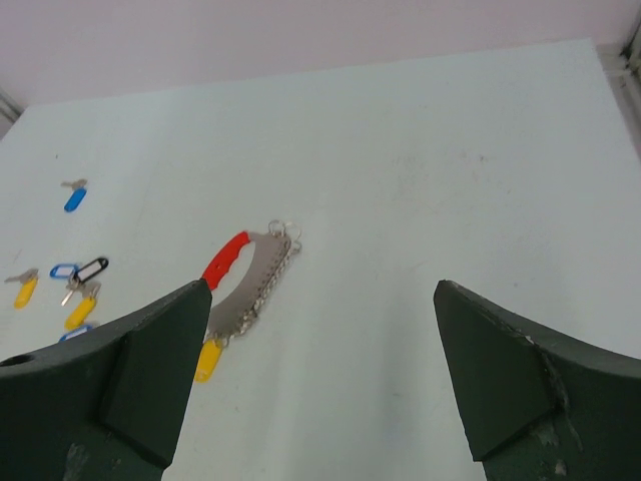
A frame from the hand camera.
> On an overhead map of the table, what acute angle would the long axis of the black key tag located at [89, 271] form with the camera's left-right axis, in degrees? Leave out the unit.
35
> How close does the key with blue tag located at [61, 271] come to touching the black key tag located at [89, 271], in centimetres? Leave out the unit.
1.3
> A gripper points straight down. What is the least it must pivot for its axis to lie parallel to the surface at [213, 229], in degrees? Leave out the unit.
90
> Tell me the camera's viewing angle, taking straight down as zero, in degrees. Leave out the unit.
35
